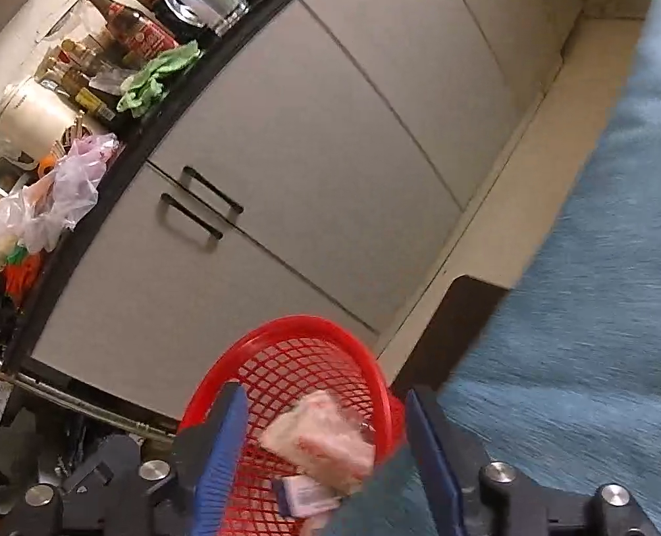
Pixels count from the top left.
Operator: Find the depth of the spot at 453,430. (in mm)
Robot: 89 mm
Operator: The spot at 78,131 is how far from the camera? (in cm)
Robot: 53.3 cm
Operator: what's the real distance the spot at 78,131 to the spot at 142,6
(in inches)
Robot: 14.1 in
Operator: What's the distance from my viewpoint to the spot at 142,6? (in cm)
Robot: 65.6 cm
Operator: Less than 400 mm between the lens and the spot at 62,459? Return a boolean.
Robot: False
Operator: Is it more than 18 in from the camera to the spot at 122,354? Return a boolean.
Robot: True
